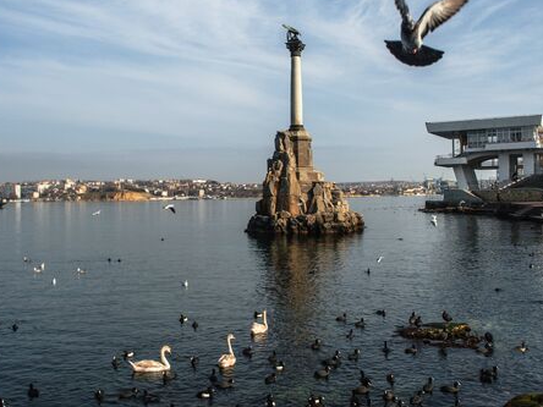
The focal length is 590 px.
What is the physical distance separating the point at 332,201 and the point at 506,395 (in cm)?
6231

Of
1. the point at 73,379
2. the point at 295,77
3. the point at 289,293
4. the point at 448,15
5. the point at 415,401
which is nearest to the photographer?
the point at 448,15

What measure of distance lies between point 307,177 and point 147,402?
61.4 m

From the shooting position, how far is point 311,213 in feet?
249

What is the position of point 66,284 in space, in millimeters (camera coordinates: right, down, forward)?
(-13957, 5515, 41328)

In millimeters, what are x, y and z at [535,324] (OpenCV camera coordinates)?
(11476, 5276, 25299)

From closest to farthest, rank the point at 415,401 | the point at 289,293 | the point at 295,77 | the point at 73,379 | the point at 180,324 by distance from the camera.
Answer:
the point at 415,401 < the point at 73,379 < the point at 180,324 < the point at 289,293 < the point at 295,77

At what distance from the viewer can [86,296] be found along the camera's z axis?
1434 inches

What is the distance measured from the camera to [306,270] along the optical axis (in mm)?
44377

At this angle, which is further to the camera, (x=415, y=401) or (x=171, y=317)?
(x=171, y=317)

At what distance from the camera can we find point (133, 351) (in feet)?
76.9

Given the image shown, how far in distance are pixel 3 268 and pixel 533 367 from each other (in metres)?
44.4

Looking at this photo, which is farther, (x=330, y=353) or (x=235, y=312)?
(x=235, y=312)

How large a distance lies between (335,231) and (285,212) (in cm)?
697

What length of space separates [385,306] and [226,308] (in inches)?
328

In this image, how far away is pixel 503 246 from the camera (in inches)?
2172

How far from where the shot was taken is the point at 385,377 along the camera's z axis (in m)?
19.4

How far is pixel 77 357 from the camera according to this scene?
75.3 ft

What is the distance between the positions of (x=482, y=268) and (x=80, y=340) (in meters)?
29.0

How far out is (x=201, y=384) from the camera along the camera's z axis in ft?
63.7

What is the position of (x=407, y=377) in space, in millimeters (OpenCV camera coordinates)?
(4495, 5722, 19357)

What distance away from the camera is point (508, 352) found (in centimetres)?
2144

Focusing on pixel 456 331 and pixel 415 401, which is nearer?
pixel 415 401
